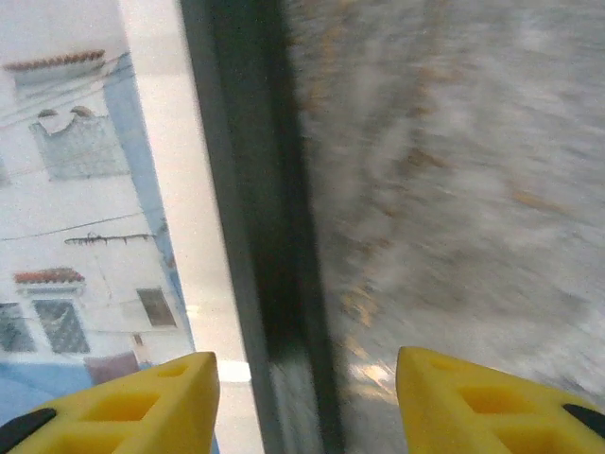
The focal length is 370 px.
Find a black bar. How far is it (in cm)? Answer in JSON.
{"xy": [236, 37], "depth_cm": 9.6}
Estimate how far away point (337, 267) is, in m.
0.111
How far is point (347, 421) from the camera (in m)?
0.124
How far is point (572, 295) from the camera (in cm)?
9.8
